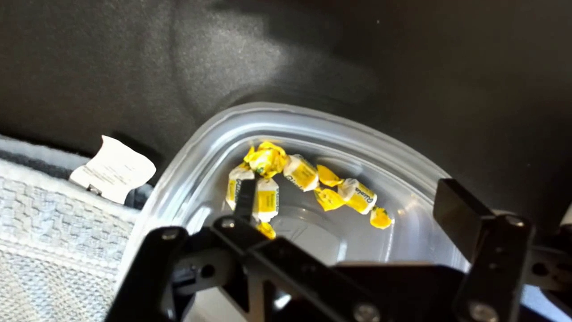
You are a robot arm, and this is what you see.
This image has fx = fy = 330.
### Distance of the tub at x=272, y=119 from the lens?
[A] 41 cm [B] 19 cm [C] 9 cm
B

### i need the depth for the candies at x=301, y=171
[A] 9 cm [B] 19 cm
B

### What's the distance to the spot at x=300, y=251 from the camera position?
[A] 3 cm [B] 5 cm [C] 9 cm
C

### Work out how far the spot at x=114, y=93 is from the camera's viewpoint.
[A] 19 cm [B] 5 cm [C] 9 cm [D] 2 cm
A

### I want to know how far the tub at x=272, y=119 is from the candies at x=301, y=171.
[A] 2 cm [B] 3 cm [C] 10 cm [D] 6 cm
B

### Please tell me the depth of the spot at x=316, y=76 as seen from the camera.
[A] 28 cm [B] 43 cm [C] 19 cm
C

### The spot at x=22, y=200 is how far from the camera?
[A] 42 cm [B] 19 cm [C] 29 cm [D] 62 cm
B

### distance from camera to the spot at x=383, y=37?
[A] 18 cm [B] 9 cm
A

